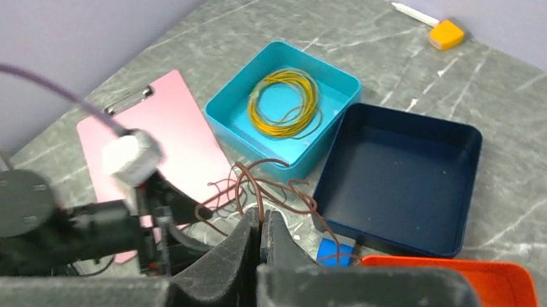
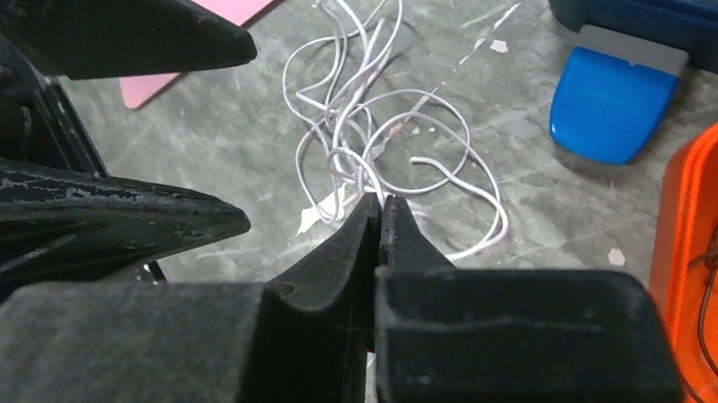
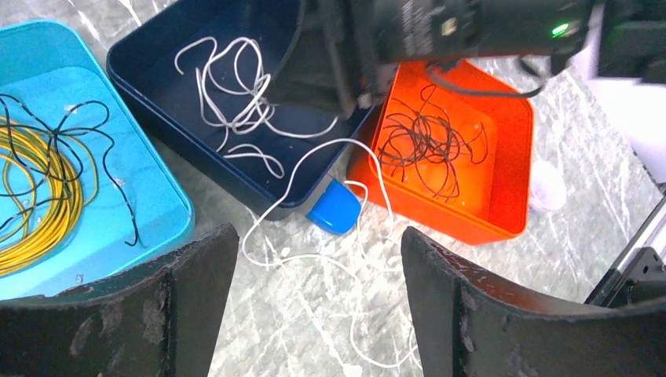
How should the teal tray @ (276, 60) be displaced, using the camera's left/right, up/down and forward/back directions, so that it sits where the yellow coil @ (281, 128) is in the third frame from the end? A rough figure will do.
1 cm right, then 13 cm down, then 5 cm back

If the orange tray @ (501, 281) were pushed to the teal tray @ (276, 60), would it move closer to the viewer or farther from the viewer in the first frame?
farther

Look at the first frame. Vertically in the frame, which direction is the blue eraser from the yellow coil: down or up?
down

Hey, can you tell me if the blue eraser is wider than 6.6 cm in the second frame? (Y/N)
N

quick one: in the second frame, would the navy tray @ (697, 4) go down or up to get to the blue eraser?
down

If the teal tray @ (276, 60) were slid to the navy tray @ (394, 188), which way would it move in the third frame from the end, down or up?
down

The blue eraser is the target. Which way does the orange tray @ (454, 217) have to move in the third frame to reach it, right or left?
left

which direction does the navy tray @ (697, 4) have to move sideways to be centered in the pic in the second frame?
left

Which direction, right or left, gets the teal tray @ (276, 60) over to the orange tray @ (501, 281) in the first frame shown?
right

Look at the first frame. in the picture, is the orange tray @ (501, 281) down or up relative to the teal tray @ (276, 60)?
down

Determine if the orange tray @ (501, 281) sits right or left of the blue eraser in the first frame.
right

